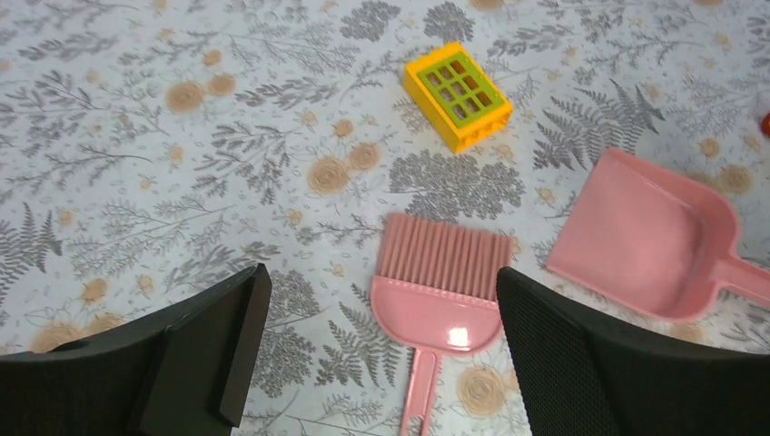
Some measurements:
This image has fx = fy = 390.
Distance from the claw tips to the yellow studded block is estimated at twenty-seven centimetres.
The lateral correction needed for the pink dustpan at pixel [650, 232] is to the right.
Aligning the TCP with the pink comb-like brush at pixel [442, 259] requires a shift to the right.
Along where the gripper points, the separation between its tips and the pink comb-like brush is twelve centimetres.
